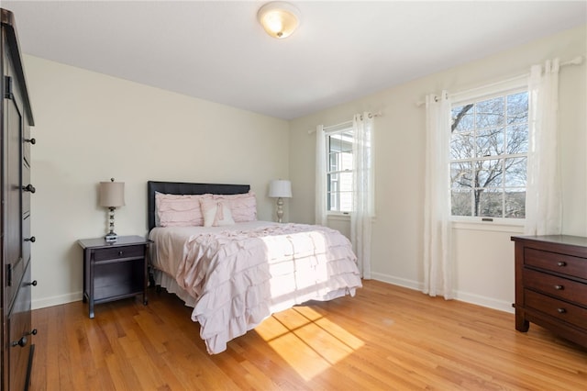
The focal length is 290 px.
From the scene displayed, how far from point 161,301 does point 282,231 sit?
1.51 m

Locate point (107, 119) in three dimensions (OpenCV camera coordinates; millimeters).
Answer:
(-2131, -868, 3295)

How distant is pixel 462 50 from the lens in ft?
9.12

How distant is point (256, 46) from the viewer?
8.75 feet

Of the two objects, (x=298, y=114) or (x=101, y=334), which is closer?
(x=101, y=334)

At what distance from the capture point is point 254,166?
475 centimetres

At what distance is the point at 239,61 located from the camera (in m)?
2.97

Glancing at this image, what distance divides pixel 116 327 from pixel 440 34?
147 inches

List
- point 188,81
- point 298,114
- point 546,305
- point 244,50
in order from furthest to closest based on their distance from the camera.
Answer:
point 298,114
point 188,81
point 244,50
point 546,305

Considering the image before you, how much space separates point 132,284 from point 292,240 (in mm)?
1858

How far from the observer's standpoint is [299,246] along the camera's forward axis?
103 inches

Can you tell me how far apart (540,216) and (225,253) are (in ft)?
8.74

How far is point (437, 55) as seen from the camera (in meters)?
2.87

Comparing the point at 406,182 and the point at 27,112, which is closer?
the point at 27,112

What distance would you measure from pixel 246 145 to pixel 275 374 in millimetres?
3497

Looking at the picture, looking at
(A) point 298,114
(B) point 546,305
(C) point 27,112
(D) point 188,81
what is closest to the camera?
(C) point 27,112

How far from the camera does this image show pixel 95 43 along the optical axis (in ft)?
8.57

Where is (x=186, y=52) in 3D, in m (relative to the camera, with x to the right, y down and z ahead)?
(-1.03, -1.38, 2.78)

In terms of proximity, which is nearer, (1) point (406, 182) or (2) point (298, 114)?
(1) point (406, 182)

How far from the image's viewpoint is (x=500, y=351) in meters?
2.04

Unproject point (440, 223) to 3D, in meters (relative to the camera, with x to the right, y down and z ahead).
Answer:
(1.60, 0.30, 3.13)

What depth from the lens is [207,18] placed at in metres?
2.26

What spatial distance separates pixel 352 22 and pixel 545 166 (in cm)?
204
